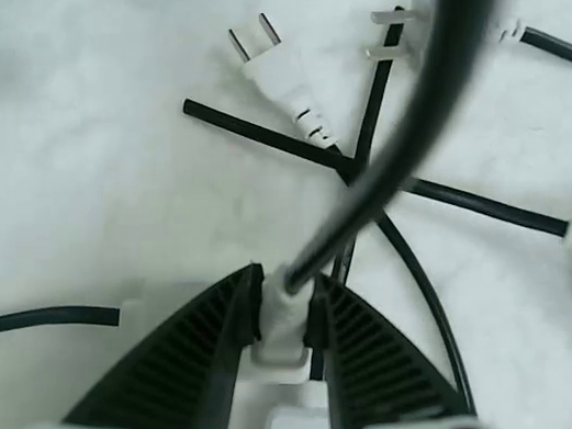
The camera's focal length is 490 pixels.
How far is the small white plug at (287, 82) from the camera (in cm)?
15.6
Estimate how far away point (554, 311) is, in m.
0.15
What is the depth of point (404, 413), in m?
0.09
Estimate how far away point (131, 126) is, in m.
0.16
